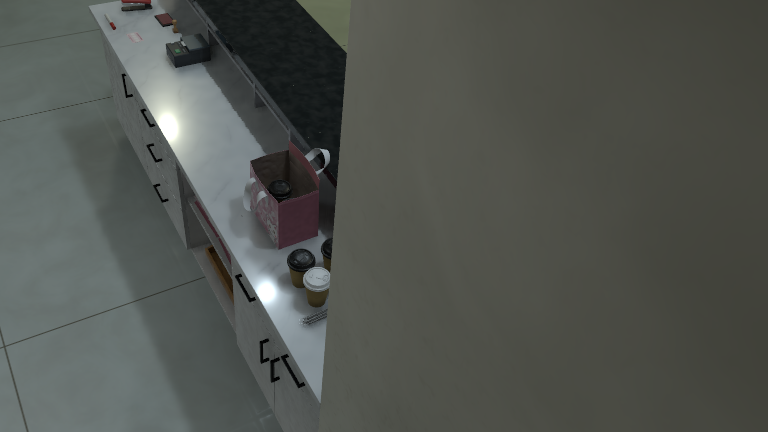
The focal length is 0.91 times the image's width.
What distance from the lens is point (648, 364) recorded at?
82.2cm

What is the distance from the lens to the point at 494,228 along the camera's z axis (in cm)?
101.2

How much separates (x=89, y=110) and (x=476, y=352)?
368.2 centimetres

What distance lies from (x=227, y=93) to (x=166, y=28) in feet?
2.04

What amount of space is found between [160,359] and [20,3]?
10.784 ft

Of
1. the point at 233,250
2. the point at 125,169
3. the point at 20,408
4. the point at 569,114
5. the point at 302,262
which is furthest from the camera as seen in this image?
the point at 125,169

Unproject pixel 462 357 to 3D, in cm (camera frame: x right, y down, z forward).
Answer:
(13.6, 24.4, 121.5)

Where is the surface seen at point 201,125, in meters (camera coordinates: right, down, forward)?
(-0.761, -0.377, 2.934)

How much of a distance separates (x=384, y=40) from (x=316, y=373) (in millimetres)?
1287

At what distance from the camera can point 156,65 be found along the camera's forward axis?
3210 mm

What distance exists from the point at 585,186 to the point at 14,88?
431.2 centimetres

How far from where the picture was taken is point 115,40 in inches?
130.75

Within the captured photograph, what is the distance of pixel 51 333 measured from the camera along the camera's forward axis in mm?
3072

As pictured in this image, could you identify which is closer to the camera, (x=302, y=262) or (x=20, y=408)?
(x=302, y=262)

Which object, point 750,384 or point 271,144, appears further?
point 271,144

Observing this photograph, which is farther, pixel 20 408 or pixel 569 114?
pixel 20 408

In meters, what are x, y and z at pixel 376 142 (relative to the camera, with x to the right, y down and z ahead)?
(-0.013, -0.131, 1.250)

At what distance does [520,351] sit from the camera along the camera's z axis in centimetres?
105.1

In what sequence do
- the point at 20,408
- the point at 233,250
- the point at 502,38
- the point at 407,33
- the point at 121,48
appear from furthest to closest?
the point at 121,48
the point at 20,408
the point at 233,250
the point at 407,33
the point at 502,38

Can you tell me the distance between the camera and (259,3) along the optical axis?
10.593ft

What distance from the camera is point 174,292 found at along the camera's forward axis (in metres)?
3.30

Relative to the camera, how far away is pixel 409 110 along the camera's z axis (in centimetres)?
111.8

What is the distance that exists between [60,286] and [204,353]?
30.84 inches
